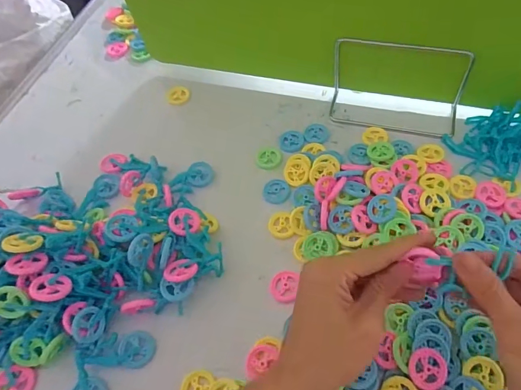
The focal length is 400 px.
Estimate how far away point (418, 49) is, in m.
0.419
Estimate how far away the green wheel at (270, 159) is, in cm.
46.1
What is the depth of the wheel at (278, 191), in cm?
43.1
